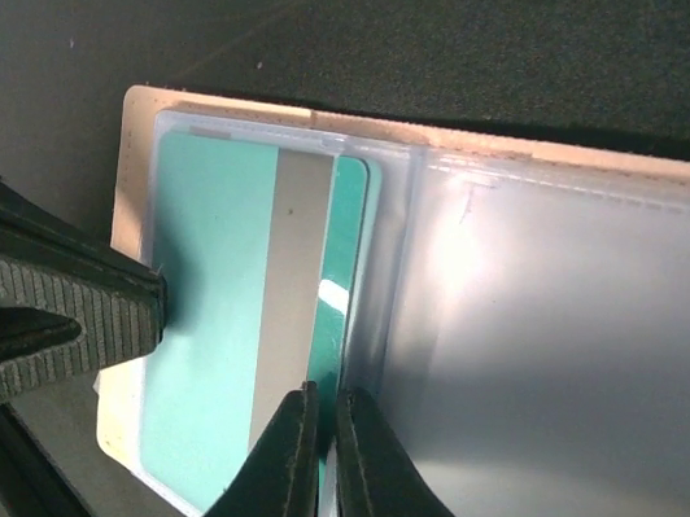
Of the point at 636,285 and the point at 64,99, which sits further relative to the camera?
the point at 64,99

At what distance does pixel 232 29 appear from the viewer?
0.363 ft

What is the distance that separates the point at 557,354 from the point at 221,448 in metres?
0.075

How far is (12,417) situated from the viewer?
0.200 meters

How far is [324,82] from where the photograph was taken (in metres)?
0.099

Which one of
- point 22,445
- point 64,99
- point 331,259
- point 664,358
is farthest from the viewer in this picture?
point 22,445

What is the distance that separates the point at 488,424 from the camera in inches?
3.21

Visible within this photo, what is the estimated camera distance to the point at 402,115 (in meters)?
0.091

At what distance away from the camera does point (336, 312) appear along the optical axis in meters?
0.092

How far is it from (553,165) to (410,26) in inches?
1.40

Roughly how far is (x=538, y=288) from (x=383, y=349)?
0.028m

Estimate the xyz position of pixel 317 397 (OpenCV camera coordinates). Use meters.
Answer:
(-0.005, 0.024, 0.090)

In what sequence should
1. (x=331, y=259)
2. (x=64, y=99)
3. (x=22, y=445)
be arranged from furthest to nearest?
(x=22, y=445) > (x=64, y=99) > (x=331, y=259)

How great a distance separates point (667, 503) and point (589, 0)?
0.071 m

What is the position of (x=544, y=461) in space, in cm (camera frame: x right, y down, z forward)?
(2.9, 3.0, 7.8)

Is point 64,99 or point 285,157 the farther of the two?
point 64,99

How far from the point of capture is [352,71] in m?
0.096

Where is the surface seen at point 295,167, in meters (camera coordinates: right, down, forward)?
(-0.009, -0.017, 0.094)

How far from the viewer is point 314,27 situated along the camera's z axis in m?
0.099

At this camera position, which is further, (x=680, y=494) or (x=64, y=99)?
(x=64, y=99)

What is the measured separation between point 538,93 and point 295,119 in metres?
0.046

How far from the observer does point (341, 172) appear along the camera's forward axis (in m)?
0.089

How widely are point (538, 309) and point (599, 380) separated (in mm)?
12
